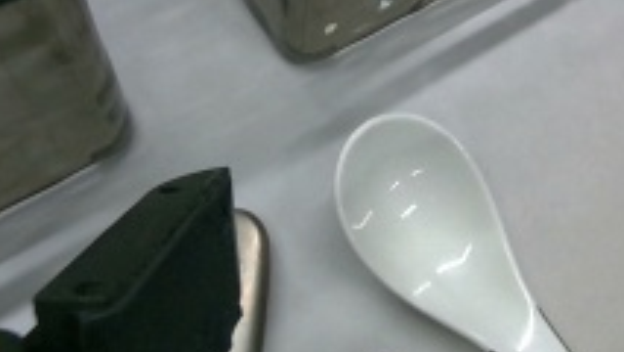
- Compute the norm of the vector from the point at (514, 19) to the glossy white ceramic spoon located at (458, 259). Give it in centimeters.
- 8.8 cm
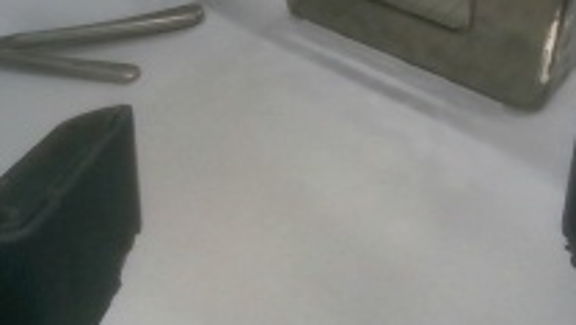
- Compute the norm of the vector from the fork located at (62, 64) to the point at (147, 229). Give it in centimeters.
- 12.8 cm
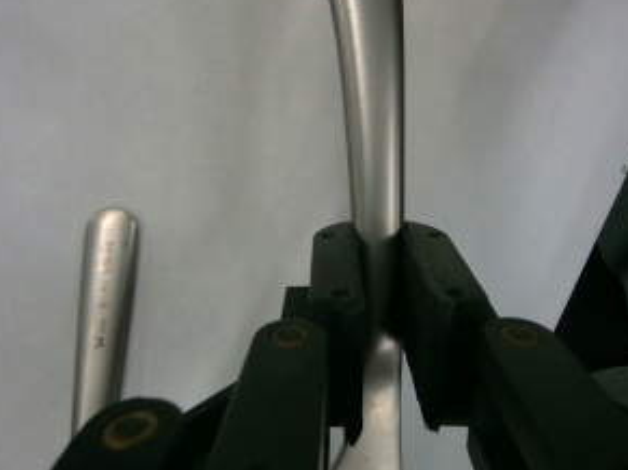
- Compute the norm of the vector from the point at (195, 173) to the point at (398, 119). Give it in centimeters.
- 7.3 cm
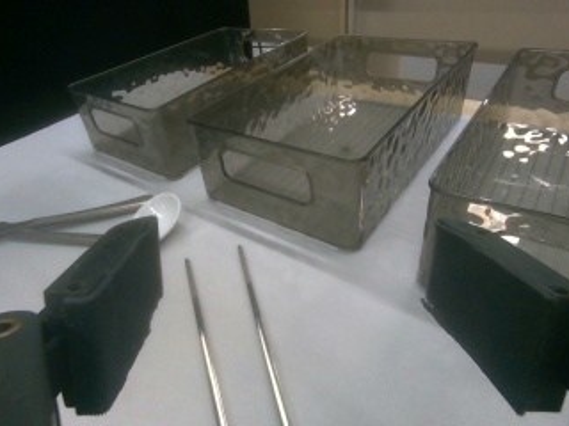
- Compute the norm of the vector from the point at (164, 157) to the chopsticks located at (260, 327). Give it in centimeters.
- 20.4 cm
